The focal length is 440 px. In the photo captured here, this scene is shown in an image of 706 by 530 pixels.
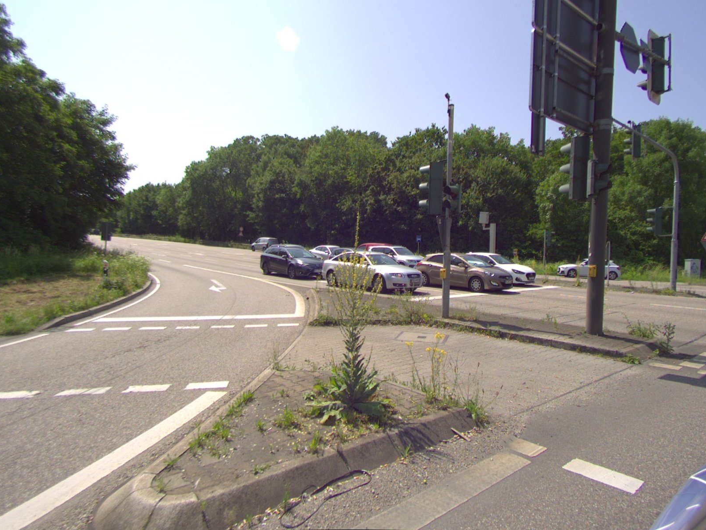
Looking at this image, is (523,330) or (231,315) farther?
(231,315)

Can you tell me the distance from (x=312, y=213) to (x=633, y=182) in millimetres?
36737

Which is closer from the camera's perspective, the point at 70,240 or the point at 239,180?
the point at 70,240

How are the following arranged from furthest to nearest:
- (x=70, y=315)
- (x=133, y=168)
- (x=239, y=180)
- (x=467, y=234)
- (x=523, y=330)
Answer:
(x=239, y=180) > (x=467, y=234) > (x=133, y=168) > (x=70, y=315) > (x=523, y=330)

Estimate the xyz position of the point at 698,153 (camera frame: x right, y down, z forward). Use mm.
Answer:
(29735, -9217, 37643)

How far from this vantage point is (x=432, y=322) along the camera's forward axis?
9.28 m

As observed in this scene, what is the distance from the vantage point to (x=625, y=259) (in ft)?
118

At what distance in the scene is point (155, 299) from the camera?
13.6 metres

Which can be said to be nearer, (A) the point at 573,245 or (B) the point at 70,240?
(B) the point at 70,240

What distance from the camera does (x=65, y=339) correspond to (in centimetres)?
794

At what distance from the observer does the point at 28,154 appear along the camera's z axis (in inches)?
743

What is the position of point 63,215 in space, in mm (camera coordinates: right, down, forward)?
(-15526, -2556, 23449)

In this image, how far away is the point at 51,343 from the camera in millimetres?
7579

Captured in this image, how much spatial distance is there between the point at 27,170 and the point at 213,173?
53.6 meters

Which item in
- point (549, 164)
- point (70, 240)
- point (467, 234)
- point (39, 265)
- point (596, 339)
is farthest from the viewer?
point (549, 164)

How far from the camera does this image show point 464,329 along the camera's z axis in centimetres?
873

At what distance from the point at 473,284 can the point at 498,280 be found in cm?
96

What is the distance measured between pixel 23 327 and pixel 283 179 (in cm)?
5285

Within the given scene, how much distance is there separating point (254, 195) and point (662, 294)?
54.2 metres

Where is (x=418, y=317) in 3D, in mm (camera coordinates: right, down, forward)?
(1418, 1087, 9466)

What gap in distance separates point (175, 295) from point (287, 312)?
5.81 meters

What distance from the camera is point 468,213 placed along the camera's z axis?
44.4 m

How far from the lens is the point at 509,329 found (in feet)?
26.8
